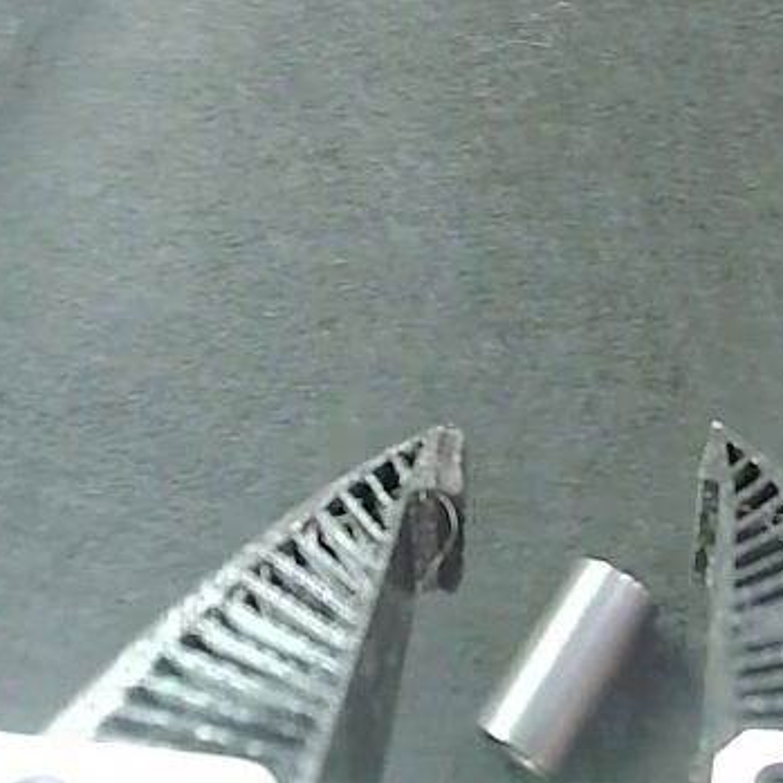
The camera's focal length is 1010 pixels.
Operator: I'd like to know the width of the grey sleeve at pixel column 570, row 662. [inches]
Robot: That'd be about 0.6 inches.
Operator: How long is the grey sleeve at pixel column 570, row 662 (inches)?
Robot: It's about 1.3 inches long.
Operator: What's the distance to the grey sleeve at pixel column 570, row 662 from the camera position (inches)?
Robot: About 6.4 inches.
